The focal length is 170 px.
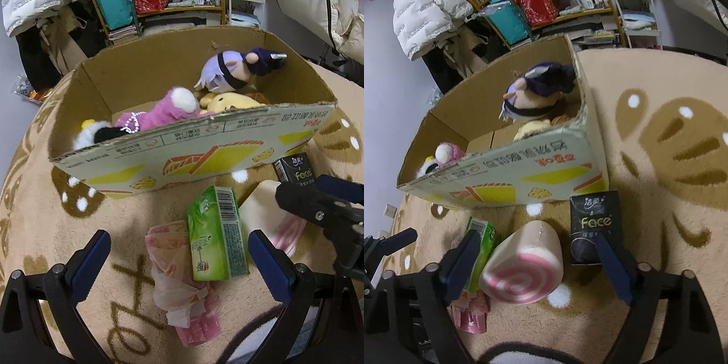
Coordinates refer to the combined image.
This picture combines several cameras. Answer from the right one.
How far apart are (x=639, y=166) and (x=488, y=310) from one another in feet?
0.80

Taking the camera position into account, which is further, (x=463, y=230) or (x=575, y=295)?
(x=463, y=230)

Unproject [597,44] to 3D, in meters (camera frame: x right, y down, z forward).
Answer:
(0.307, -0.789, 0.728)

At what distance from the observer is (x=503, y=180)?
0.14 metres

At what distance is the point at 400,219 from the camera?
0.37 meters

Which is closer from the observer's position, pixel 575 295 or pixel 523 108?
pixel 575 295

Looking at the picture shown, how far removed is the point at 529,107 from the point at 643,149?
5.18 inches

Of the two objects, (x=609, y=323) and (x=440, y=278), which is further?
(x=609, y=323)

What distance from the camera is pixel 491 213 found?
0.723 ft

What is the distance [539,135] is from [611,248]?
7.0 cm

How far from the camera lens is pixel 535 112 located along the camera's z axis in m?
0.18

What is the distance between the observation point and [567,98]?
0.716ft

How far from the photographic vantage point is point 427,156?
0.22m

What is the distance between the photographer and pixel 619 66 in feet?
0.80

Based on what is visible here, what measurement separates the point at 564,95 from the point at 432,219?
317mm

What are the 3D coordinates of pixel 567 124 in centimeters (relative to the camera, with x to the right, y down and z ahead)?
(1.0, -2.8, 8.0)

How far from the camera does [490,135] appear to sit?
0.919 ft
